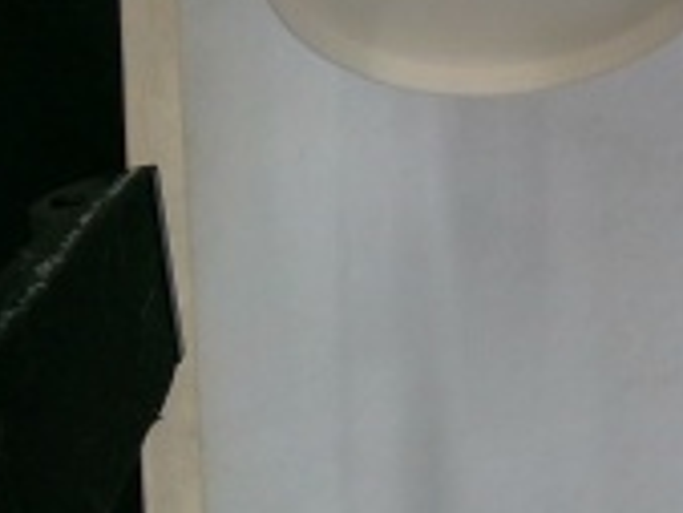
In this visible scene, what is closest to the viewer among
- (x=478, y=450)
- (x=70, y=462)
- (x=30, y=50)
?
(x=70, y=462)

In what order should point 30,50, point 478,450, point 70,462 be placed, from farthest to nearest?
point 30,50 > point 478,450 > point 70,462

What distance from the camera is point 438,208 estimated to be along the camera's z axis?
0.21m

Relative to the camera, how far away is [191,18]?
8.93 inches

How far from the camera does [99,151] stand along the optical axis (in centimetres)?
37.1

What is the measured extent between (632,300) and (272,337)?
8.7 centimetres

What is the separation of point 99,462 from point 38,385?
0.046 ft

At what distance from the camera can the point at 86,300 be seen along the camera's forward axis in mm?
88

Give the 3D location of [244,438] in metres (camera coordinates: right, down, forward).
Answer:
(-0.022, 0.042, 0.209)

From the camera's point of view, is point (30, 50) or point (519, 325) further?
point (30, 50)

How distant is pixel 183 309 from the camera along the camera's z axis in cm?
21.3

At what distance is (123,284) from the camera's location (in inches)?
3.79

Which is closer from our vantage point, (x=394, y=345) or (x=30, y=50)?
(x=394, y=345)

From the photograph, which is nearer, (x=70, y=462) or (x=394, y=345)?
(x=70, y=462)

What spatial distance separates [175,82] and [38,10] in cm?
17.6

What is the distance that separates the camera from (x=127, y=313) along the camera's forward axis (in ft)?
0.32

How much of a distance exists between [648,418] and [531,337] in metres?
0.03

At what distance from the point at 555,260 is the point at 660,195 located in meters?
0.03

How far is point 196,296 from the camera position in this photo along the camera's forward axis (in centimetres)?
21.5

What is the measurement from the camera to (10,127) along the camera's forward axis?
1.204 feet

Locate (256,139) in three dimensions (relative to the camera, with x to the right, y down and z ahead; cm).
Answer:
(-2.0, -2.9, 22.0)

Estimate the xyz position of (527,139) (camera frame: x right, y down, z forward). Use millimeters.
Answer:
(47, -29, 215)

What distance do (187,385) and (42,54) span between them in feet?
0.69
